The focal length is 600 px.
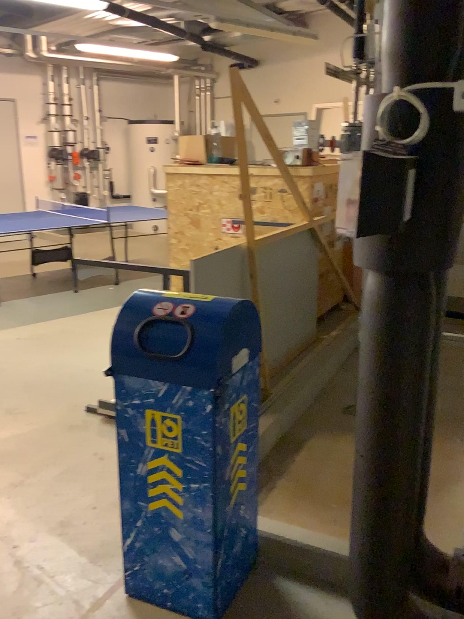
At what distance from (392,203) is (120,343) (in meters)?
1.07

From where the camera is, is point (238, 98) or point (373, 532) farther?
point (238, 98)

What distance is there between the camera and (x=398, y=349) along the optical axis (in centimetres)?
129

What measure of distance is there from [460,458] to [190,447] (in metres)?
1.74

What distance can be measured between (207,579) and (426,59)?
1.68m

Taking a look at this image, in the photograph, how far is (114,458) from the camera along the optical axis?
292 cm

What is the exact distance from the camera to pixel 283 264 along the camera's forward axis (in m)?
4.18

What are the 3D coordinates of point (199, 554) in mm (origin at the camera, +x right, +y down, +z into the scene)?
(-107, 798, 1946)

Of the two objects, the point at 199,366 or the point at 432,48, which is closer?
the point at 432,48

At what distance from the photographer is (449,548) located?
2.18 metres

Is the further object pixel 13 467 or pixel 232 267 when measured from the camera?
pixel 232 267

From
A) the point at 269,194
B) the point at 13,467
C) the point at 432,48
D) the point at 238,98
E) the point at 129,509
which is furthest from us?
the point at 269,194

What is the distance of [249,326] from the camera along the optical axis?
199cm

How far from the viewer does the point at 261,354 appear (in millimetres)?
4214

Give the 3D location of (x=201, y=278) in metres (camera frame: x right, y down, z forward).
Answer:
(-0.17, -0.17, 3.37)

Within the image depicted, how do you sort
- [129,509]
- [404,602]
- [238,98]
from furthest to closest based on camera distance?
[238,98] > [129,509] > [404,602]

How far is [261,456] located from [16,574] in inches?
51.1

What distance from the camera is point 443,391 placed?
3.82 m

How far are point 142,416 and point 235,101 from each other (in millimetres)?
2109

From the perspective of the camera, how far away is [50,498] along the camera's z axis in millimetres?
2684

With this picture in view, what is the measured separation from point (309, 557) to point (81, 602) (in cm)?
83

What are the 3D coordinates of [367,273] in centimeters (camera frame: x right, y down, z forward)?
(29, -8, 127)

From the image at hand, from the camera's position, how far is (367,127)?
3.73ft
